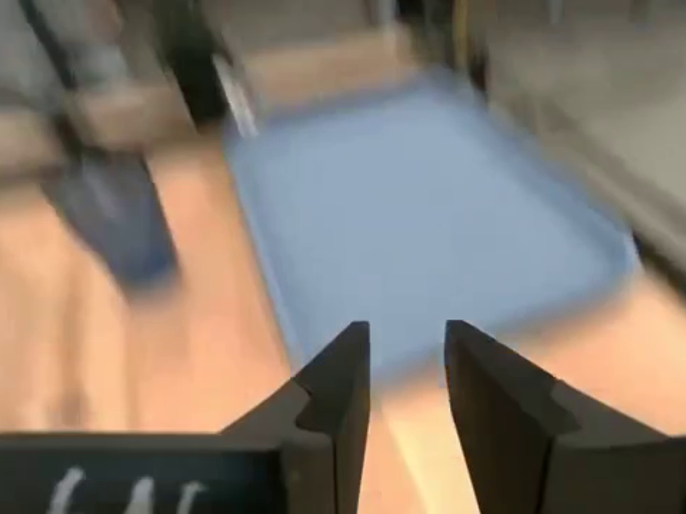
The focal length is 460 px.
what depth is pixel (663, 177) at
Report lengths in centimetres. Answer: about 172.6 cm
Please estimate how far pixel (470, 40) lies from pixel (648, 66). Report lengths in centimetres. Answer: about 216.4 cm
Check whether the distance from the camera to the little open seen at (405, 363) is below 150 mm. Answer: no
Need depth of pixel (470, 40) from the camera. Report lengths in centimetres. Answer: about 69.7 cm
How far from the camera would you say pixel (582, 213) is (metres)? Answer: about 0.467 m
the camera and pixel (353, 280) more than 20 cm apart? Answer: yes
